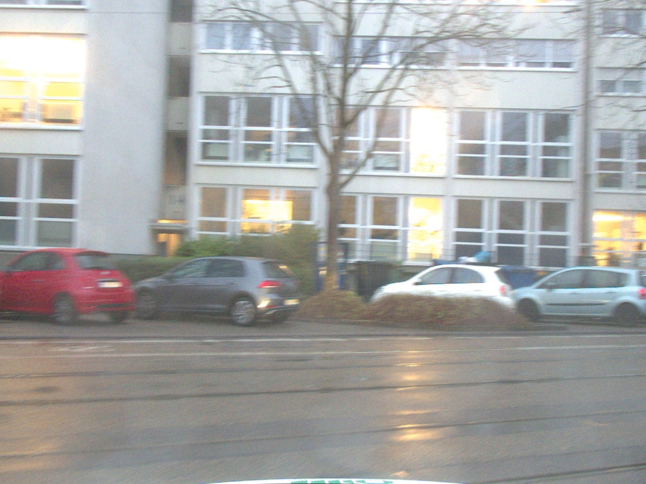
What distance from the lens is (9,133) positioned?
20560 millimetres

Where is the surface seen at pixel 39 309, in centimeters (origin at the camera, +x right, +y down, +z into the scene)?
(-579, 133, 1320)

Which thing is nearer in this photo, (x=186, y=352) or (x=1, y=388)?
(x=1, y=388)

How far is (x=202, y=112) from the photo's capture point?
27504mm

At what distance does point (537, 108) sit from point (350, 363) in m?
22.5

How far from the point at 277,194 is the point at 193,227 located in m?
3.77

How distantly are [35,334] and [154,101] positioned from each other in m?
17.2

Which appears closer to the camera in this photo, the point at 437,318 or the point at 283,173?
the point at 437,318

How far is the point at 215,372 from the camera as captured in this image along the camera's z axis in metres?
8.02

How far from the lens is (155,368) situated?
26.7 ft

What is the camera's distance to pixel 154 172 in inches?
1059

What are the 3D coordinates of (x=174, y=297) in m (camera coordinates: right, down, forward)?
(-3.37, 1.20, 14.69)

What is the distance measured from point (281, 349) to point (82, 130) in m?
13.1

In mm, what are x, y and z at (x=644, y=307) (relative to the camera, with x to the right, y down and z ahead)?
(8572, 1674, 17570)

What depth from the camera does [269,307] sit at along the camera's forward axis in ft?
45.3

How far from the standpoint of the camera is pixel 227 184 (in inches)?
1078

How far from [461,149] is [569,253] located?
6360mm

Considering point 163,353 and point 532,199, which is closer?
point 163,353

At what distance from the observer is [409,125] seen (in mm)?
28780

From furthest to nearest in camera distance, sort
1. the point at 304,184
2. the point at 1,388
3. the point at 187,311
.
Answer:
1. the point at 304,184
2. the point at 187,311
3. the point at 1,388

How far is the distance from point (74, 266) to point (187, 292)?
8.48ft

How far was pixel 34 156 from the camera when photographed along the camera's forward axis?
67.5 feet

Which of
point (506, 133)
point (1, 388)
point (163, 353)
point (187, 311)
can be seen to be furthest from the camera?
point (506, 133)
